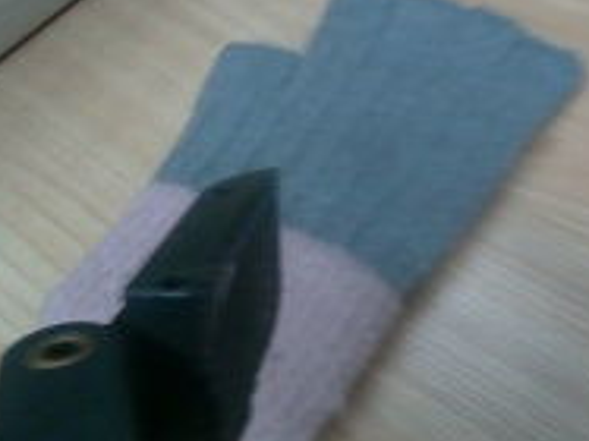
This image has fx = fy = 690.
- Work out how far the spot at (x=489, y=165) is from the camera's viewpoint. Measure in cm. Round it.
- 19 cm
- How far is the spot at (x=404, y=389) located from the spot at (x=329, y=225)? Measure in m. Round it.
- 0.05 m
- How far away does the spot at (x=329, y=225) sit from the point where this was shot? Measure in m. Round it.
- 0.19 m
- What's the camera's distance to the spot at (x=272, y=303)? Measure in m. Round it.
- 0.10 m
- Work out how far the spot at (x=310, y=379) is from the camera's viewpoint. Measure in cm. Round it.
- 16 cm
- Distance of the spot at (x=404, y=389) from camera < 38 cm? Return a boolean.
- true
